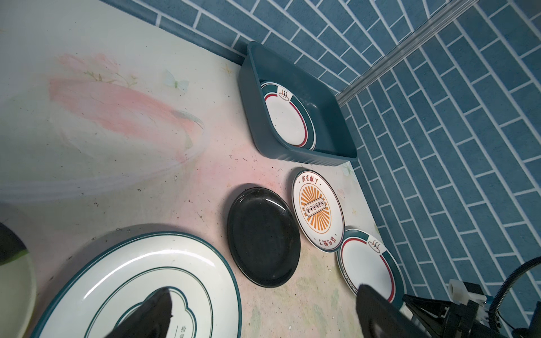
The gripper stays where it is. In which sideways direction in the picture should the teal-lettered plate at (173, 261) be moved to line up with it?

right

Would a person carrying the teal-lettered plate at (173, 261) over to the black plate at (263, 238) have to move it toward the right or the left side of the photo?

right

